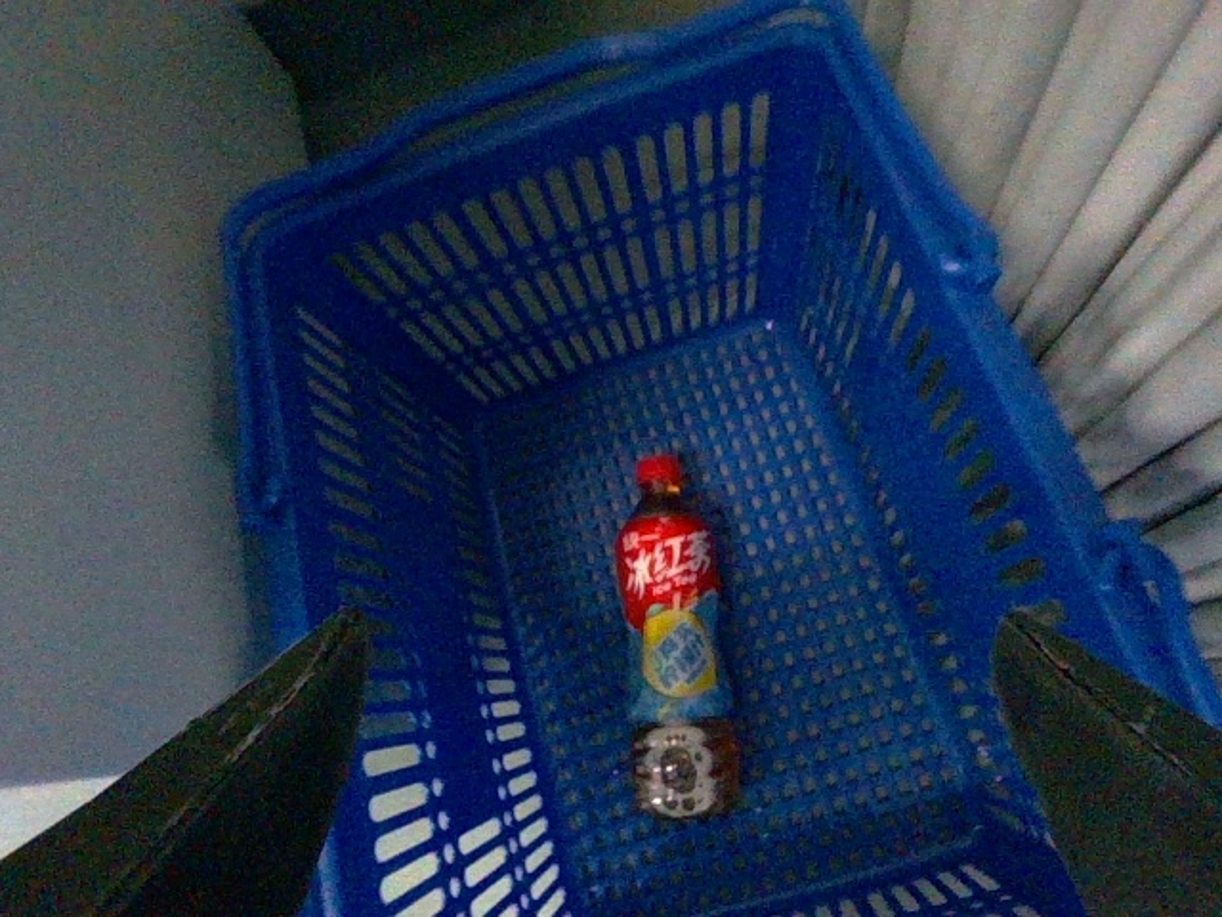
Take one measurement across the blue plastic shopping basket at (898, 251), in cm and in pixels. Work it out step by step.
Actual span ≈ 31.2 cm
Edge pixels: (302, 585), (1063, 427)
Span in the image = √((1063 - 302)² + (585 - 427)²) = 777 px
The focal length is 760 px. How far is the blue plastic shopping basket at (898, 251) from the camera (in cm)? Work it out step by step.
Depth = focal length · actual span / span in the image = 760 · 31.2 / 777 = 30.5 cm
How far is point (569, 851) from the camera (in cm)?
48.5
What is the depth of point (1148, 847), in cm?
7.5
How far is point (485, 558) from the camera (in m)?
0.534
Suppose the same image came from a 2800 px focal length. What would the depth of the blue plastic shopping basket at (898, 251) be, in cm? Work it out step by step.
Depth = focal length · actual span / span in the image = 2800 · 31.2 / 777 = 112.4 cm
